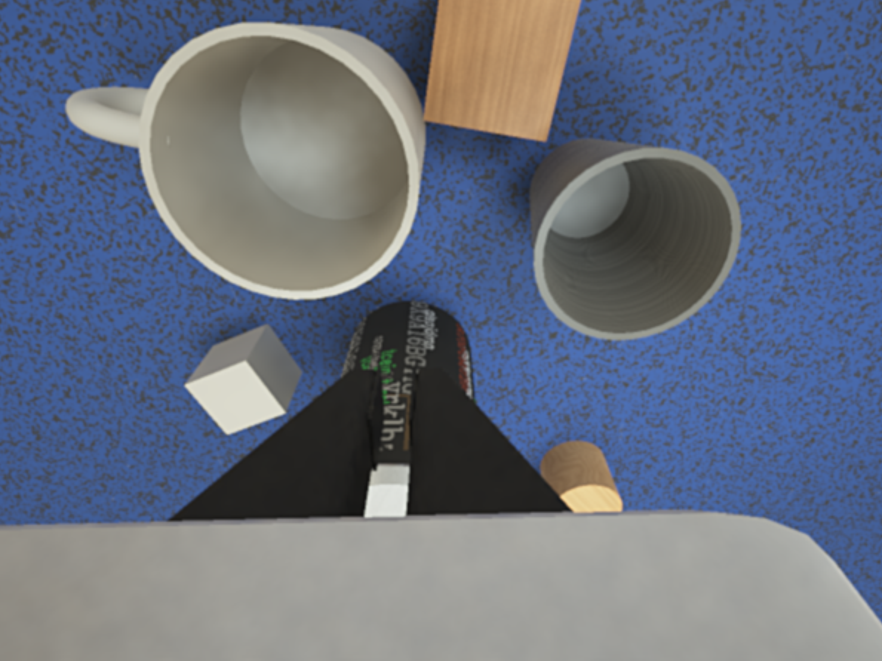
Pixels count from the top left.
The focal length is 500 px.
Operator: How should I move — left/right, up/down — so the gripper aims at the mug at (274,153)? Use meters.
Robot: left: 0.065 meters; up: 0.024 meters
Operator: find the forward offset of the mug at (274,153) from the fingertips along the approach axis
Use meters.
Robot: 0.145 meters
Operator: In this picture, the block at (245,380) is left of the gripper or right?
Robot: left
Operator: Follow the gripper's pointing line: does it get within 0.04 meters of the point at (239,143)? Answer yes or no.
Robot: no
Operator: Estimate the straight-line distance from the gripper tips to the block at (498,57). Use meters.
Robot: 0.124 meters
